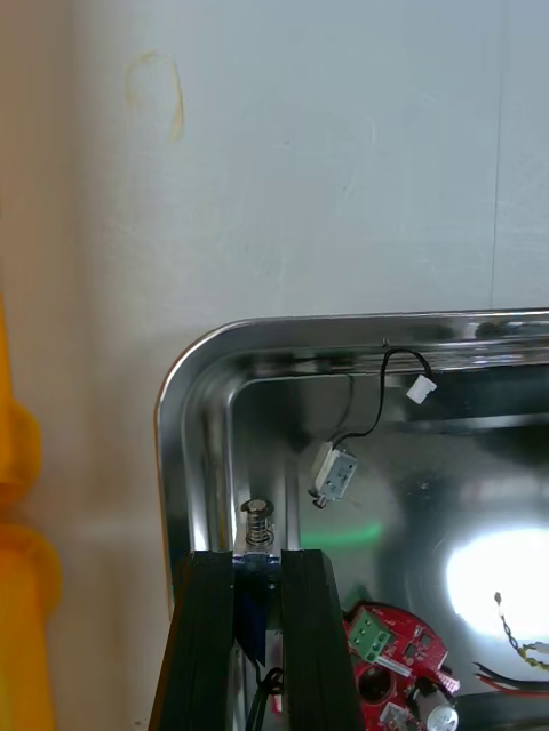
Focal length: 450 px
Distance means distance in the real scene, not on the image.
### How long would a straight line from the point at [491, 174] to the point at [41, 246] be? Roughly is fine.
19 cm

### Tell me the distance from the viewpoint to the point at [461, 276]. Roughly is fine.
20 cm

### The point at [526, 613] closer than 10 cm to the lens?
No

